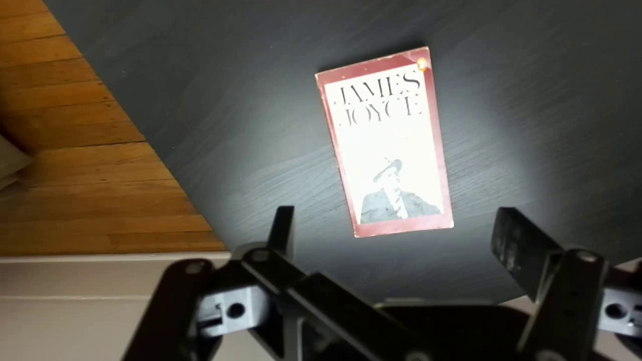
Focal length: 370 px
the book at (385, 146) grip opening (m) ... 0.110
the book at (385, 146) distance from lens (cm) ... 38.3
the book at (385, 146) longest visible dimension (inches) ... 7.5
